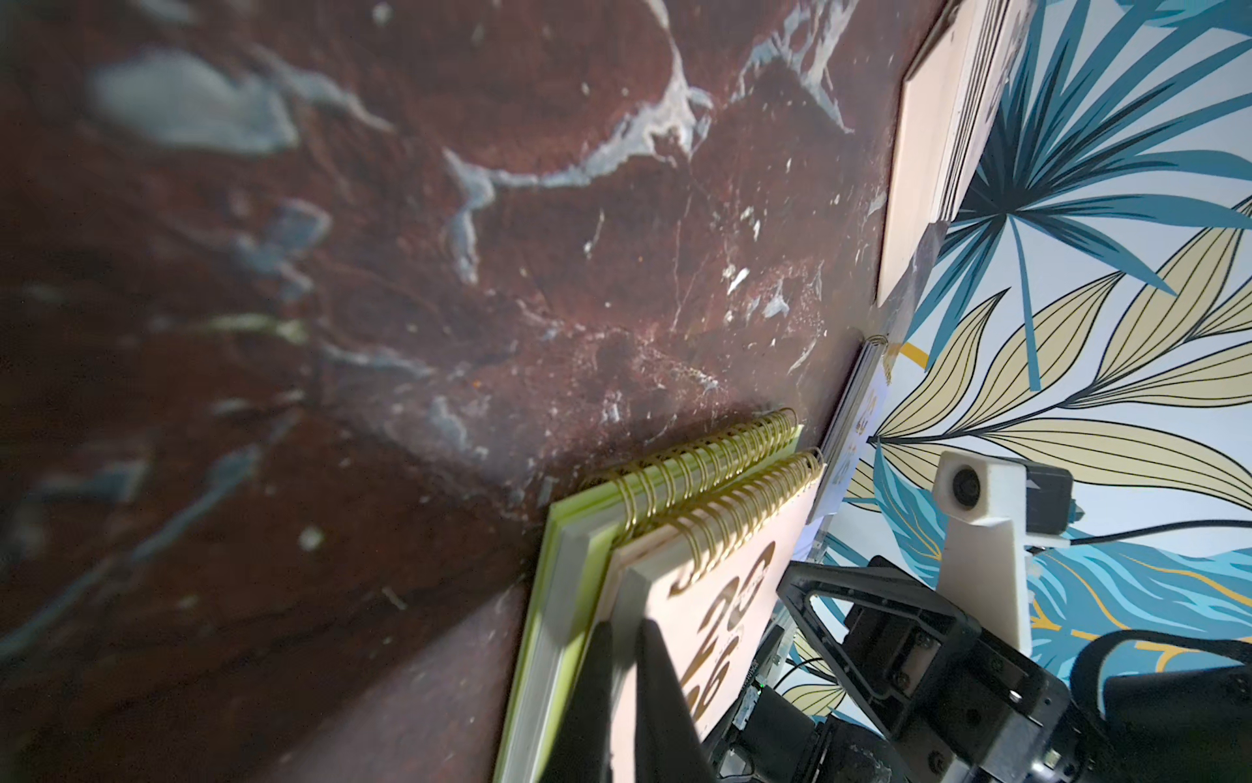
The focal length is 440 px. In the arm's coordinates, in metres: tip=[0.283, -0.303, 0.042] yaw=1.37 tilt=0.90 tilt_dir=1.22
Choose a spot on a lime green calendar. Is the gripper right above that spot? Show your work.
Lime green calendar: at (536, 630)
Going straight down, the gripper lands at: (625, 638)
Offset right in the image: about -0.009 m
Offset up in the image: about -0.004 m
Image right, in the arm's axes = (cos(yaw), sin(yaw)) = (cos(1.37), sin(1.37)) = (0.199, 0.980)
Image up, in the arm's axes = (-sin(yaw), cos(yaw)) = (-0.980, 0.199)
Move = offset right * image right + offset up * image up = -0.009 * (0.199, 0.980) + (-0.004) * (-0.980, 0.199) = (0.002, -0.010) m
Goal = tip + move = (0.283, -0.303) + (0.002, -0.010) = (0.285, -0.313) m
Length of the move = sqrt(0.002^2 + (-0.010)^2) = 0.010 m
Lined up (within 0.02 m)? 0.010 < 0.02, so yes
